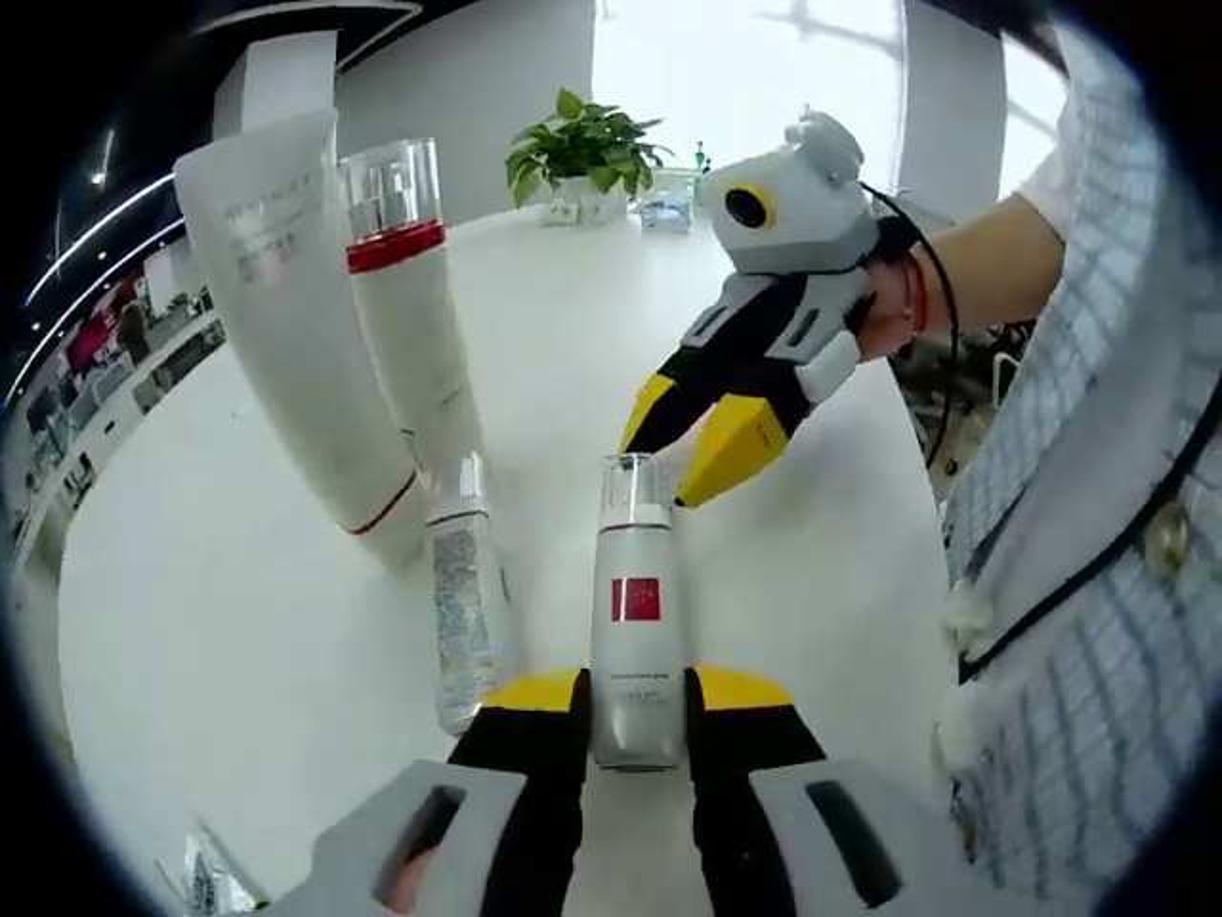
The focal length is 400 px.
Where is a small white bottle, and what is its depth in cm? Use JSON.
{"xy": [634, 631], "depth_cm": 11.5}
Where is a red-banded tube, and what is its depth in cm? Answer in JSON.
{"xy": [411, 325], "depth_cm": 14.6}
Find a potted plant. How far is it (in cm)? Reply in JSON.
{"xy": [583, 153], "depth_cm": 68.8}
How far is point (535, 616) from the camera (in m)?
0.15
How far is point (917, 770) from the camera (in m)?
0.09
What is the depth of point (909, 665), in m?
0.13
